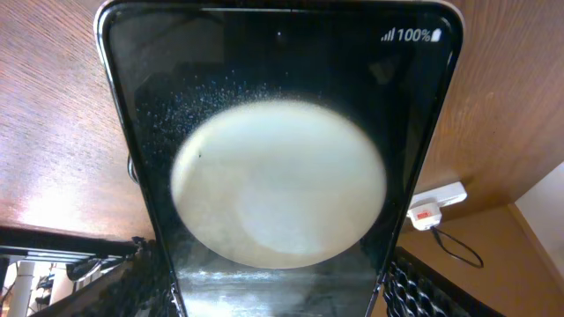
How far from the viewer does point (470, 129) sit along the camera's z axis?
34.9cm

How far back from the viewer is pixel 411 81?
6.3 cm

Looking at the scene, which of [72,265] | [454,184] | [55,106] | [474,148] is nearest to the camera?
[55,106]

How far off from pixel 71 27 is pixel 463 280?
0.974 m

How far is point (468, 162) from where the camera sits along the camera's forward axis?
0.448 metres

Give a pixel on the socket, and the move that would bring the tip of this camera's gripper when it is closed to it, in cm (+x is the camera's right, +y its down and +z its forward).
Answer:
(436, 202), offset (28.1, 4.5, 42.2)

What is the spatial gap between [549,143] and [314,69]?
56.1 cm

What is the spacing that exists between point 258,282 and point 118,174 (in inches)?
9.53

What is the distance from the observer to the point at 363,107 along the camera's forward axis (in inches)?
2.64

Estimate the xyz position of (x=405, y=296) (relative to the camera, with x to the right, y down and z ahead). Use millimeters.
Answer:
(36, 40, 82)

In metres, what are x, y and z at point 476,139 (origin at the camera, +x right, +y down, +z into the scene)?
(0.257, -0.026, 0.376)

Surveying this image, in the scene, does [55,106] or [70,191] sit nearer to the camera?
[55,106]

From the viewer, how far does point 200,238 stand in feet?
0.276

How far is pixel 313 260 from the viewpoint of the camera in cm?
9.0

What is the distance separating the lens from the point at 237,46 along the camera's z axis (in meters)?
0.061

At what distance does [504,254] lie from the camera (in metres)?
0.775

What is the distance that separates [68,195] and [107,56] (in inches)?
12.05

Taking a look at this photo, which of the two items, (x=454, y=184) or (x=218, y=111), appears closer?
(x=218, y=111)
